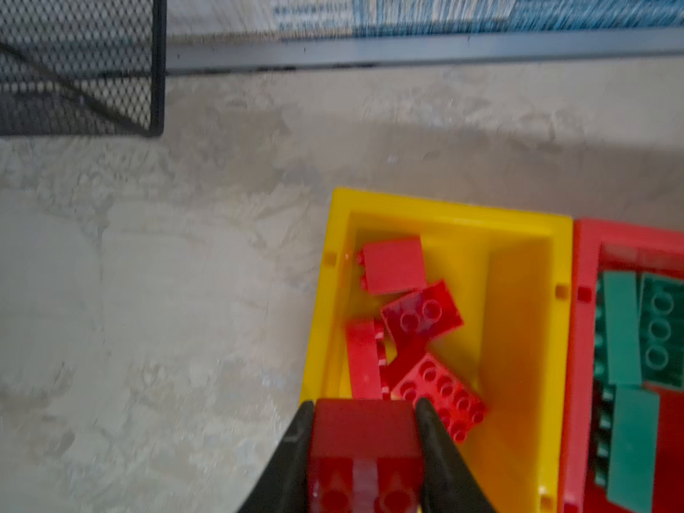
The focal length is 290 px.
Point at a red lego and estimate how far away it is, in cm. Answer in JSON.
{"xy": [392, 260], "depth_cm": 18.6}
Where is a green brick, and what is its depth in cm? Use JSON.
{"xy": [634, 433], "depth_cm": 16.9}
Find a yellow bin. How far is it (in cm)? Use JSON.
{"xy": [500, 255], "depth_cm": 19.4}
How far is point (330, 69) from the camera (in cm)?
23.8
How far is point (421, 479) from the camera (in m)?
0.075
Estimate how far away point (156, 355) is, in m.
0.222
